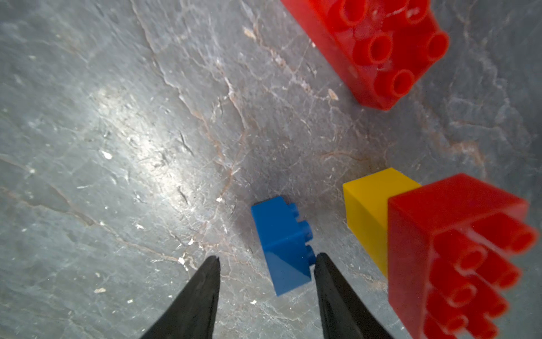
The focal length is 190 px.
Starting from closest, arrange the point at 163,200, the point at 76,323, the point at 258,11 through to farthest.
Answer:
the point at 258,11
the point at 163,200
the point at 76,323

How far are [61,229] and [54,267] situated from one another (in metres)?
0.027

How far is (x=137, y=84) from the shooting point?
0.268 feet

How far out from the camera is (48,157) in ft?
0.287

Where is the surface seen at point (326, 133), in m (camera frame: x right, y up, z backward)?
(0.032, 0.015, -0.102)

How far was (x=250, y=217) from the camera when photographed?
115 millimetres

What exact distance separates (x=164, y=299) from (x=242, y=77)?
143mm

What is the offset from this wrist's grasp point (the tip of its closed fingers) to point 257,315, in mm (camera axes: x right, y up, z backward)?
(-9, -61, -55)

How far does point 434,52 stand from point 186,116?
106 mm

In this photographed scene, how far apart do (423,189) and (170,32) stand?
115 millimetres

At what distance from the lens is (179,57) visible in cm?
8.0

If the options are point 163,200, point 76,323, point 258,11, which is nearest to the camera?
point 258,11

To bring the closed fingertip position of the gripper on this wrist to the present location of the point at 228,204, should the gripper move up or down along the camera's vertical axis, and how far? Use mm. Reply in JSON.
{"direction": "up", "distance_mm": 29}

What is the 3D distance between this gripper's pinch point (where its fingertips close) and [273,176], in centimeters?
4.6

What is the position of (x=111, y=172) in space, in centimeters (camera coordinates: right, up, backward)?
(-7.7, -0.4, -9.4)

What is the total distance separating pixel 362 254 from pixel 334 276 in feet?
0.250

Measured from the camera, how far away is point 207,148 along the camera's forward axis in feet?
0.315

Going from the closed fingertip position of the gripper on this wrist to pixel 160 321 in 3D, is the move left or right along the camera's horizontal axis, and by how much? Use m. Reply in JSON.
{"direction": "left", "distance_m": 0.034}

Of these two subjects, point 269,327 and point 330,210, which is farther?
point 269,327

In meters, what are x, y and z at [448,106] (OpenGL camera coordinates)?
(0.102, 0.030, -0.106)

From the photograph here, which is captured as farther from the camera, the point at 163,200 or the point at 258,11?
the point at 163,200

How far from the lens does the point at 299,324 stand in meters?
0.162

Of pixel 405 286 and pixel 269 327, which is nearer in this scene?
pixel 405 286

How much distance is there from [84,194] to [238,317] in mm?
130

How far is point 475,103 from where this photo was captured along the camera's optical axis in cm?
10.8

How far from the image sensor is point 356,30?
0.070 metres

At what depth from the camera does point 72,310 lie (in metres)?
0.123
